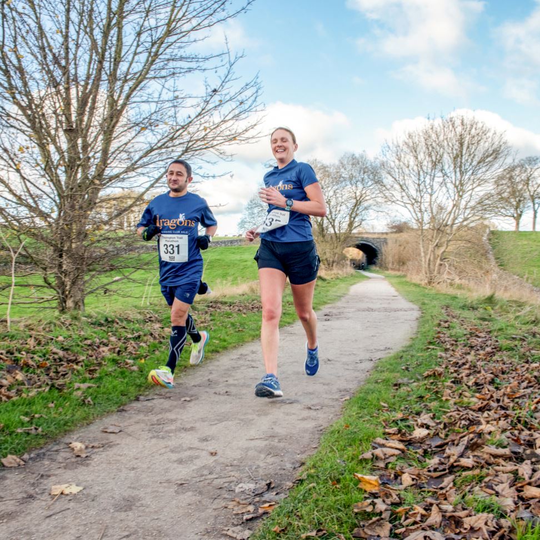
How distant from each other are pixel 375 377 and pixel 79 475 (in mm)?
3434

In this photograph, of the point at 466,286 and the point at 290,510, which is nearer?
the point at 290,510

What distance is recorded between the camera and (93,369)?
532cm

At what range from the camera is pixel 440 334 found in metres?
8.04

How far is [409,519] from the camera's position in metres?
2.27

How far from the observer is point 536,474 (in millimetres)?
2486

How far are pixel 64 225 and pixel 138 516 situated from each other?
5.24 m

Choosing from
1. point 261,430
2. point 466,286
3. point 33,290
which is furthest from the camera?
point 466,286

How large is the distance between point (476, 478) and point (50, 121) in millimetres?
7195

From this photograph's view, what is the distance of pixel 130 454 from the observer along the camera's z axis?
11.4 ft

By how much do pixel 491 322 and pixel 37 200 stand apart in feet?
28.1

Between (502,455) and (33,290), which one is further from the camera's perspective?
(33,290)

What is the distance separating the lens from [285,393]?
5.03m

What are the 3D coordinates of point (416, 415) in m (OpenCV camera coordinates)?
(1.25, 1.24, 3.98)

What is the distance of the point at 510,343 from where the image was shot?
6648 millimetres

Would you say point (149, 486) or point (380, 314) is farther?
point (380, 314)

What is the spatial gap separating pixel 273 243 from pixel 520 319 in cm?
662

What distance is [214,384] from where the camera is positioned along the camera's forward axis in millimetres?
5418

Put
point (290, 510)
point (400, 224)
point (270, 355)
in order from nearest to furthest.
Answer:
point (290, 510)
point (270, 355)
point (400, 224)

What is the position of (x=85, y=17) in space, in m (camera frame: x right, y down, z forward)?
(-2.87, -3.94, 7.26)

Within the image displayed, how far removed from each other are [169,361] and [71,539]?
2.82m

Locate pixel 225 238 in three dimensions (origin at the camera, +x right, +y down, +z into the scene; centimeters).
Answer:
(-510, -364, 5309)

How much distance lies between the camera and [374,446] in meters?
3.29
